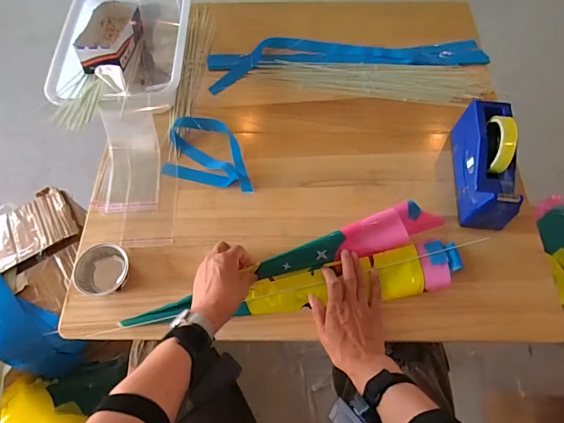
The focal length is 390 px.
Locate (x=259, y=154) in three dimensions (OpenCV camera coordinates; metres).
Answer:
(-0.042, -0.109, 0.734)

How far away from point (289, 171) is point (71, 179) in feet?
3.208

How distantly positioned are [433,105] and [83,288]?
727mm

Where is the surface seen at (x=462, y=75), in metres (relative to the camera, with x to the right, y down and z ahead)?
(0.380, -0.288, 0.816)

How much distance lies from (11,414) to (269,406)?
58.2 cm

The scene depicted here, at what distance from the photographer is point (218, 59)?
845 mm

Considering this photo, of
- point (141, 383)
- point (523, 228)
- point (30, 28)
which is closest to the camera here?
point (141, 383)

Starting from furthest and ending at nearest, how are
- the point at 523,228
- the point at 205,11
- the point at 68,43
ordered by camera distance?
the point at 205,11 > the point at 68,43 > the point at 523,228

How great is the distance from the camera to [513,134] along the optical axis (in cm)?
59.5

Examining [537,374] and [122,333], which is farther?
[537,374]

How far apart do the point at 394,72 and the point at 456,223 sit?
13.83 inches

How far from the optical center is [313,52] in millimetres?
855

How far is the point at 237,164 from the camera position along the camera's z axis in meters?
0.709

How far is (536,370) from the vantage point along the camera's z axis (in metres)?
1.009

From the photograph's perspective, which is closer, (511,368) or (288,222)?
(288,222)

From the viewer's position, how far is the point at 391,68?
818 mm

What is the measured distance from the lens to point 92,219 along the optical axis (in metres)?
0.680

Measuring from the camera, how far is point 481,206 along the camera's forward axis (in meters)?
0.610

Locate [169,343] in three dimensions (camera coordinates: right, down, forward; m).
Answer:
(-0.125, 0.147, 0.430)

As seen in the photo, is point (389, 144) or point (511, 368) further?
point (511, 368)

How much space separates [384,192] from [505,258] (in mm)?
224

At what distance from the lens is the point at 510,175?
618 millimetres

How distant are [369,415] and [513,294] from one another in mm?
324
